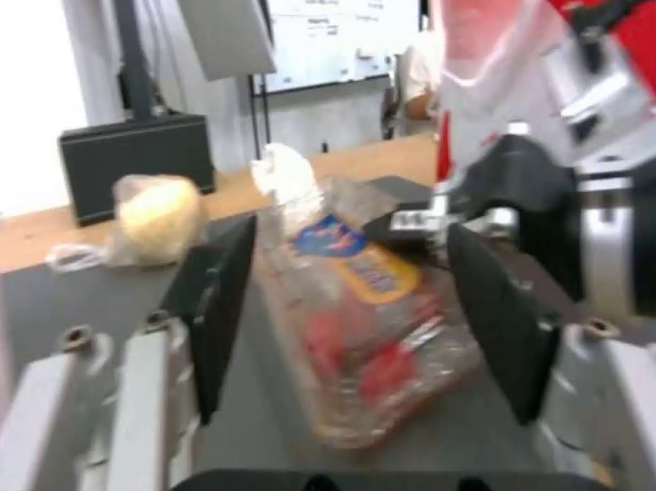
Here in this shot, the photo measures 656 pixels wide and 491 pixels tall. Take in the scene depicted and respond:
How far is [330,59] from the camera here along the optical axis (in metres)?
2.77

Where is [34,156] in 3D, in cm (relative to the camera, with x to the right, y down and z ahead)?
(-48.9, -11.1, 56.0)

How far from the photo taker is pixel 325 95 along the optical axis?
3023 millimetres

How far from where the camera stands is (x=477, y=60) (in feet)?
1.04

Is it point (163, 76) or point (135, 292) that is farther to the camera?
point (163, 76)

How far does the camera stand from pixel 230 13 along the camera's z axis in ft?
4.92

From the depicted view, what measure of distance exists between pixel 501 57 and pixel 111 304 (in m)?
0.35

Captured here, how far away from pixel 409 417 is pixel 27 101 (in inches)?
27.02

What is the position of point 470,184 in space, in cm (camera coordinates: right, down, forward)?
(6.5, -2.1, 15.6)

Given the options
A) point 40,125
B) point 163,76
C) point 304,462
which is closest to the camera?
point 304,462

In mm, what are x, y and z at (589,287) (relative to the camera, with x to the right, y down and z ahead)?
(102, 12, 134)

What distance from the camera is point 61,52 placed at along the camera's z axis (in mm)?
550

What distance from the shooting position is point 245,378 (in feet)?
0.67

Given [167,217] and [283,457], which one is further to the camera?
[167,217]

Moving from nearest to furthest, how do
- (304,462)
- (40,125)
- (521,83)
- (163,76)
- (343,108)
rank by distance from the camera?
(304,462)
(521,83)
(40,125)
(163,76)
(343,108)

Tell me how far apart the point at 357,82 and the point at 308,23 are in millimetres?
562

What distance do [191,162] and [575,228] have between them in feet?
1.65

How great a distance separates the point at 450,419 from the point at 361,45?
9.942 ft

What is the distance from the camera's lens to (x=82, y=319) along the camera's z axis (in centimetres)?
27.0

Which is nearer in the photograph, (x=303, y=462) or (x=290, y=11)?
(x=303, y=462)

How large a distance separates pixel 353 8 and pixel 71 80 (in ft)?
8.59

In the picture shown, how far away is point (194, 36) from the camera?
166.8 cm

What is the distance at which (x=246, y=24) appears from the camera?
1505 millimetres
